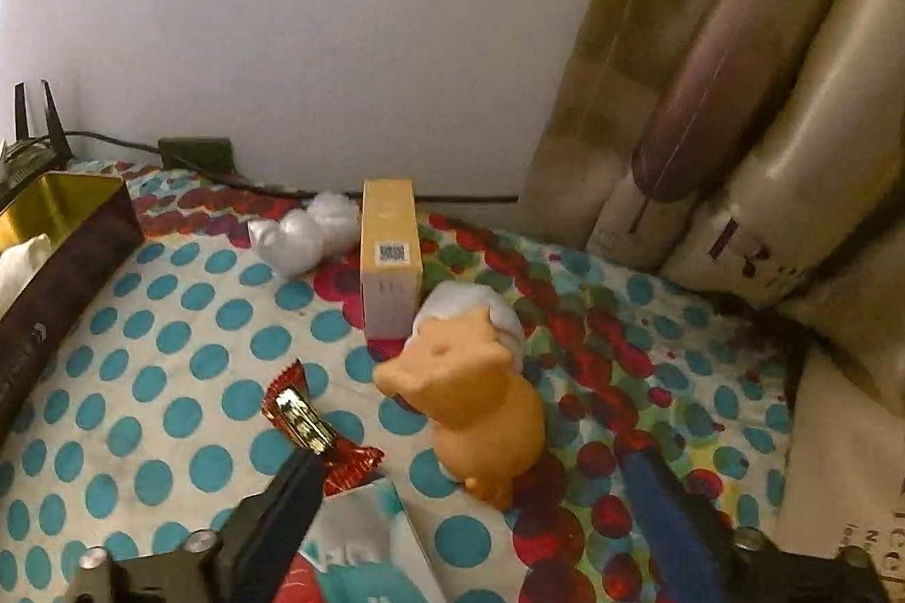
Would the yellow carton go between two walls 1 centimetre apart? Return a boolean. false
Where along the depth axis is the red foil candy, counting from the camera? Depth: 17.5 centimetres.
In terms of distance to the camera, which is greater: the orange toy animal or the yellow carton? the yellow carton
